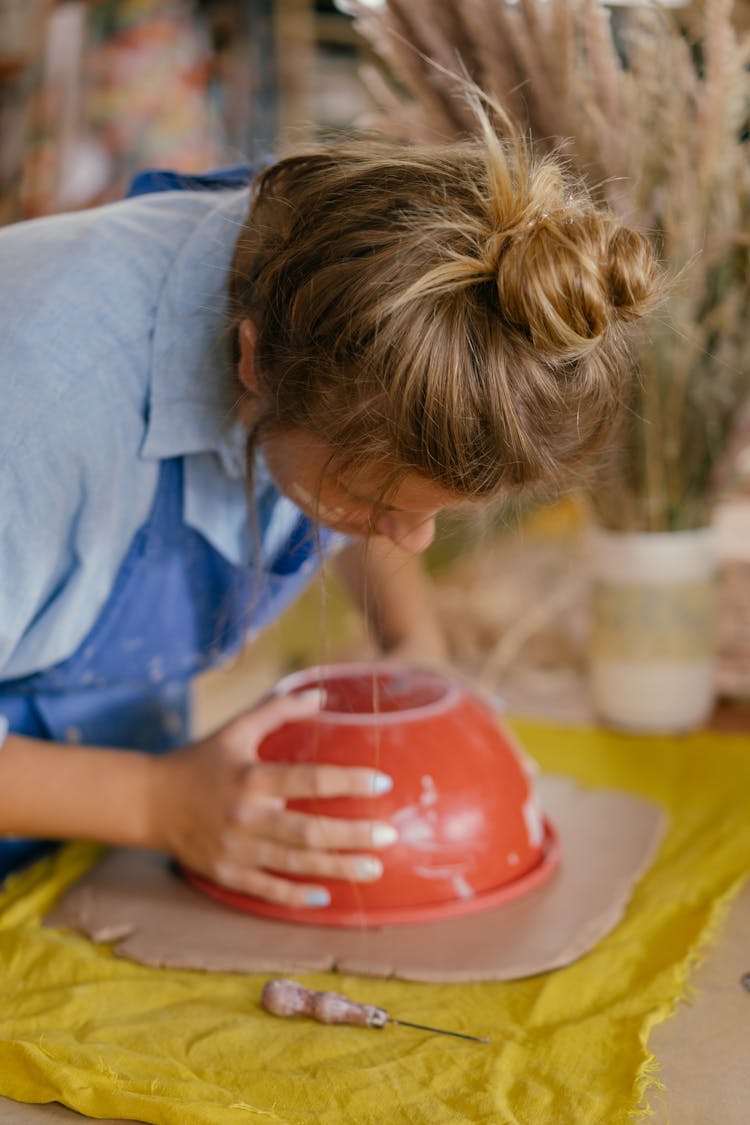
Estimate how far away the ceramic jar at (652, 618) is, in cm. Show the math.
Edges: (652, 534), (652, 733)
Actual span across the line of sight ≈ 19.5 cm
Span in pixels = 733 - 534 = 199 px
Focal length ≈ 1170 px
Distance from the camera = focal length * actual span / span in pixels = 1170 * 19.5 / 199 = 114.6 cm
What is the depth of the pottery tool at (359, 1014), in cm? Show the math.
Edges: (260, 1005), (485, 1039)
Actual span across the line of sight ≈ 13.7 cm
Span in pixels = sqrt((485 - 260)^2 + (1039 - 1005)^2) = 228 px
Distance from the camera = focal length * actual span / span in pixels = 1170 * 13.7 / 228 = 70.3 cm
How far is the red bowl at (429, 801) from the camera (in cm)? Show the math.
Edges: (188, 876), (544, 876)
Actual span across the line of sight ≈ 25.9 cm
Span in pixels = 544 - 188 = 356 px
Distance from the camera = focal length * actual span / span in pixels = 1170 * 25.9 / 356 = 85.1 cm
